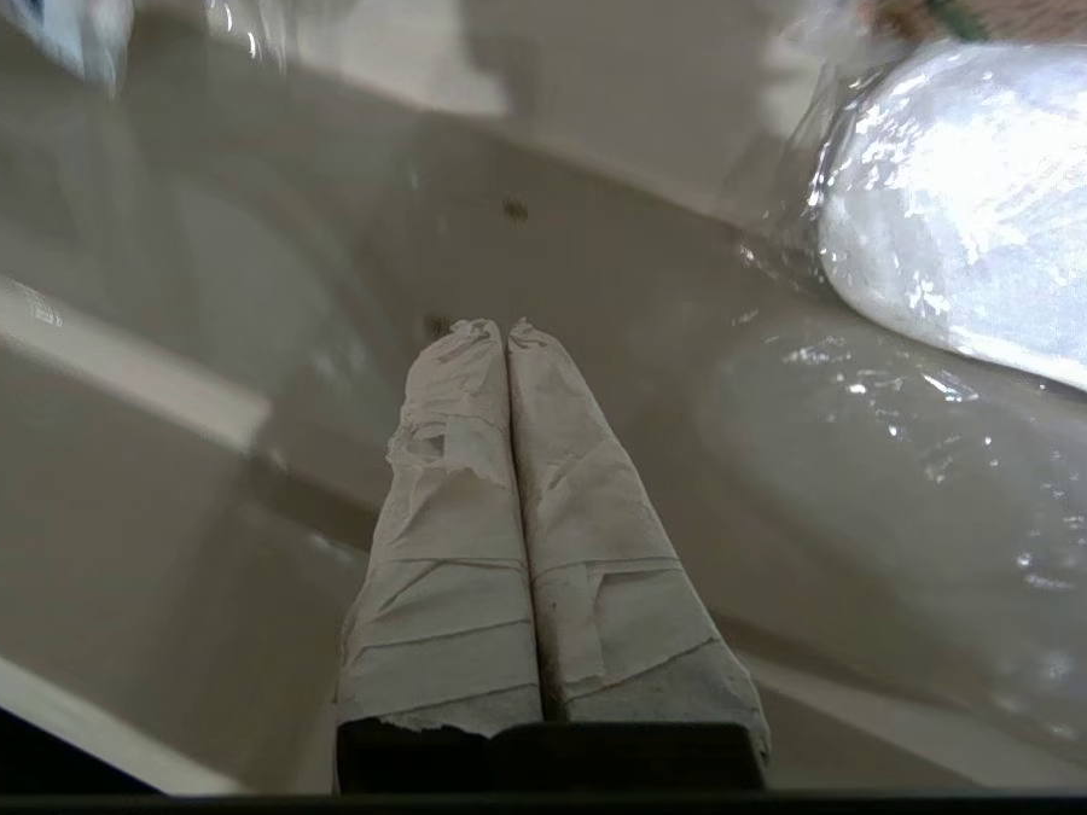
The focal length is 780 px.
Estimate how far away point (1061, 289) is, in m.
0.18
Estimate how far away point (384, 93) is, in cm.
25.3
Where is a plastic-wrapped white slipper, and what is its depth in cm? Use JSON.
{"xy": [1022, 201], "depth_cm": 17.8}
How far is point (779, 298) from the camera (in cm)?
22.3
